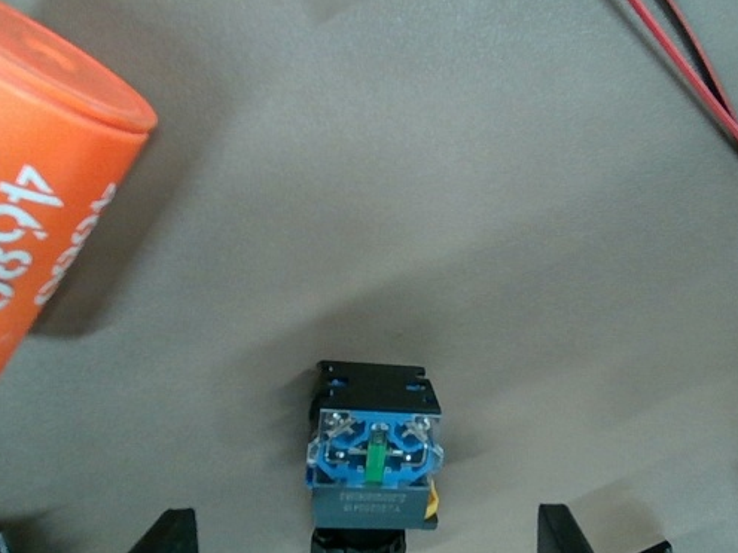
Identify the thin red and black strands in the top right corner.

Electrical wires.

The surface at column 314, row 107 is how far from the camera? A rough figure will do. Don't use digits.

fifteen centimetres

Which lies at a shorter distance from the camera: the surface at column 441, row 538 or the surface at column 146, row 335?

the surface at column 146, row 335

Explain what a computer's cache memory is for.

Cache memory keeps frequently used data close to the processor so it can be reached faster.

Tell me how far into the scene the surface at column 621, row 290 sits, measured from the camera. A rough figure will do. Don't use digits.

seventeen centimetres

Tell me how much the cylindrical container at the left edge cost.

I can't tell what the container cost from a photo.

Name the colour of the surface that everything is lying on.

The surface is grey.

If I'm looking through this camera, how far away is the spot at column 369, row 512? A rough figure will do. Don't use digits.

sixteen centimetres

